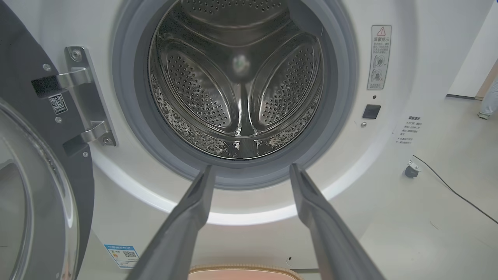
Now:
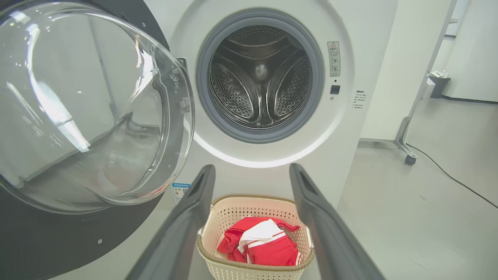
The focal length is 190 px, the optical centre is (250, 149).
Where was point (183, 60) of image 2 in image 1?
[81, 50]
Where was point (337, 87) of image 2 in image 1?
[376, 108]
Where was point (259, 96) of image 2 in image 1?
[238, 100]
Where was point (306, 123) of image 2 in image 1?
[316, 162]
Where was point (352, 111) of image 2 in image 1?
[395, 147]
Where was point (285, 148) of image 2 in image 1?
[280, 197]
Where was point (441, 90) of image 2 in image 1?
hidden
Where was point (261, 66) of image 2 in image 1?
[241, 57]
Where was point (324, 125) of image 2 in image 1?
[345, 166]
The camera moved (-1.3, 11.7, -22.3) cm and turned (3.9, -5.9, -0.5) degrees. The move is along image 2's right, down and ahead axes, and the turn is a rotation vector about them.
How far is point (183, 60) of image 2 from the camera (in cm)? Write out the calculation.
Same point in image 1: (81, 50)
Lens distortion: too large to triangulate
Estimated depth ≈ 47.3 cm
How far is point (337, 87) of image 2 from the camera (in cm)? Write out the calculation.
Same point in image 1: (376, 108)
Lens distortion: small
Corrected for the turn = (376, 108) rotated by (-3.9, 5.9, 0.5) degrees = (405, 120)
Parallax in x = 405 - 337 = 68 px
Pixels from centre = 405 - 250 = 155 px
Depth = (focal length · move right - pixels from centre · move ahead) / parallax = (190 · (-1.3) - 155 · (-22.3)) / 68 = (-247 - (-3456.5)) / 68 = 3209.5 / 68 = 47.2 cm
